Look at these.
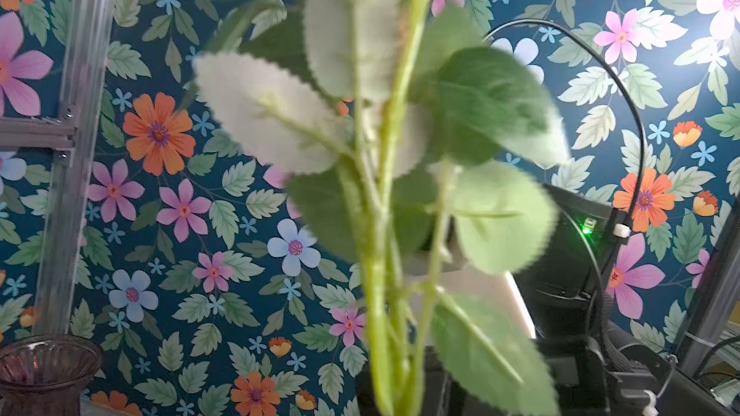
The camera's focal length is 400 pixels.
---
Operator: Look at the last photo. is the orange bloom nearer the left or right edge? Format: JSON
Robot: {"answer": "left"}
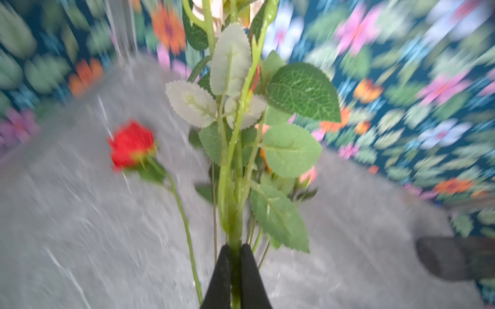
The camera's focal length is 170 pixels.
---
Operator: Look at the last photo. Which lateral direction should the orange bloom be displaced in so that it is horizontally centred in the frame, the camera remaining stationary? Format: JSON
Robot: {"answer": "left"}
